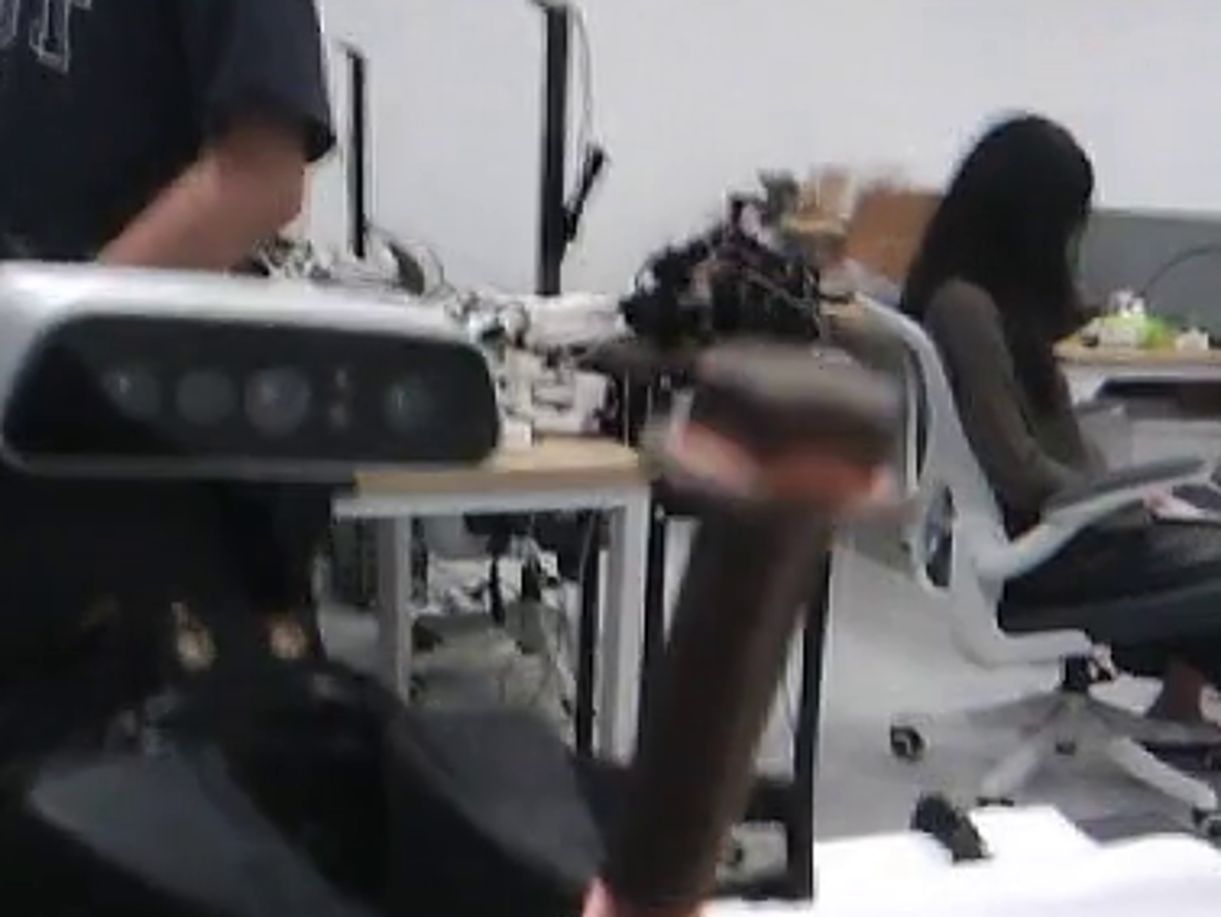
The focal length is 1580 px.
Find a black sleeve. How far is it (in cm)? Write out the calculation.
Pixel: (251, 27)
Opposite edges: (188, 68), (323, 50)
Size in the image = √((323 - 188)² + (68 - 50)²) = 136 px
Real size ≈ 10.3 cm
Depth = focal length × real size / size in the image = 1580 × 10.3 / 136 = 119.7 cm
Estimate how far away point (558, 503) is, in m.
1.86
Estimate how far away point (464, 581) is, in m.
3.43
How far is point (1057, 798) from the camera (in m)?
2.91
